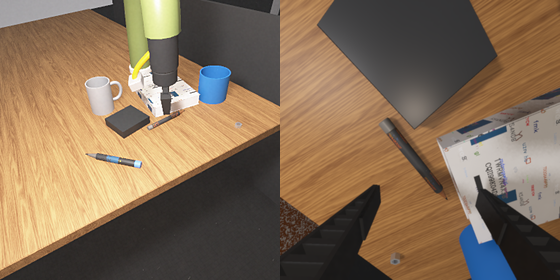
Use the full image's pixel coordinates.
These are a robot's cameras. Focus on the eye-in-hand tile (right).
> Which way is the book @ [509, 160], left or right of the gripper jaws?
Right for the book @ [509, 160].
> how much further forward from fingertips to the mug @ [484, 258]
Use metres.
Roughly 0.021 metres.
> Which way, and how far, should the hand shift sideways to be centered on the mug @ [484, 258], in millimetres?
Probably 76 millimetres to the right.
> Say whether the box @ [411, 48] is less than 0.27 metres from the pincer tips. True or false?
true
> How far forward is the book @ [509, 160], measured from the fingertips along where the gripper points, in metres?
Roughly 0.023 metres.
